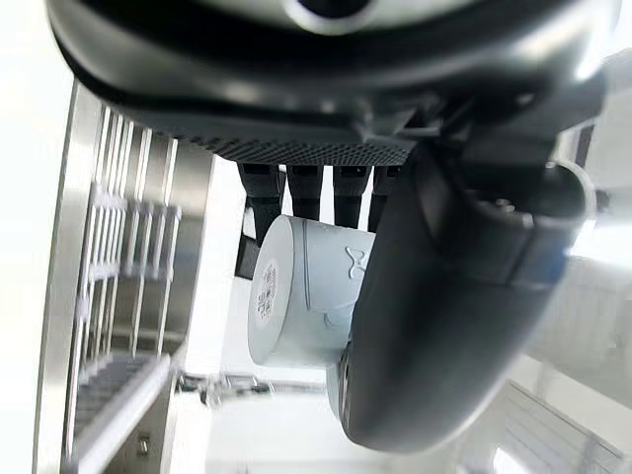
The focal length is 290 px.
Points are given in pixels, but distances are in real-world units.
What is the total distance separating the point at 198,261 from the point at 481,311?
511mm

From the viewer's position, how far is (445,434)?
0.07 meters

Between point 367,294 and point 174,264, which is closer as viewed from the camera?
point 367,294

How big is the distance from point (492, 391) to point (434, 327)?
0.03 metres

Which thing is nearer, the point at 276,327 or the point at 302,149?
the point at 302,149

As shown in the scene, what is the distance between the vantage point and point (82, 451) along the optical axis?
23.0 centimetres

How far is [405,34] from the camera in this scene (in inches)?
1.45

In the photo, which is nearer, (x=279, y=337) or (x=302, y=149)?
(x=302, y=149)

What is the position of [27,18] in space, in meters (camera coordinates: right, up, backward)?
(-0.110, 0.085, -0.100)

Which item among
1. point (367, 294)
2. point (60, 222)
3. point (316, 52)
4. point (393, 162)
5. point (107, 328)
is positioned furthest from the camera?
point (107, 328)

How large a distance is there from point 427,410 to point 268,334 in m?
0.07

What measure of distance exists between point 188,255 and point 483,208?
20.38 inches

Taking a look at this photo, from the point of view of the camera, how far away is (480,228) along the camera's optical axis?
4.2 cm

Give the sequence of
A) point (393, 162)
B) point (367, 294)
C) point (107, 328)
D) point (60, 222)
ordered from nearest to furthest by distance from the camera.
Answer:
1. point (367, 294)
2. point (393, 162)
3. point (60, 222)
4. point (107, 328)

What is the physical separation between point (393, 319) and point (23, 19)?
0.16 m

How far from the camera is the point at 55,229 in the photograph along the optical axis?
141 millimetres

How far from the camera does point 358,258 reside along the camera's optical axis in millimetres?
108

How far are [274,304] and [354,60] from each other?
0.289ft

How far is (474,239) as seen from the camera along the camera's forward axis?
0.142 ft

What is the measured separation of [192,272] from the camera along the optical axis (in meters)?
0.49

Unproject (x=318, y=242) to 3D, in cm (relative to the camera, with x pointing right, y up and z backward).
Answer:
(-0.5, 0.4, -11.1)

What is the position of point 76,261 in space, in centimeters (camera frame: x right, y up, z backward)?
(-14.1, -0.5, -16.3)

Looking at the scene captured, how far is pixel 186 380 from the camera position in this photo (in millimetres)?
481
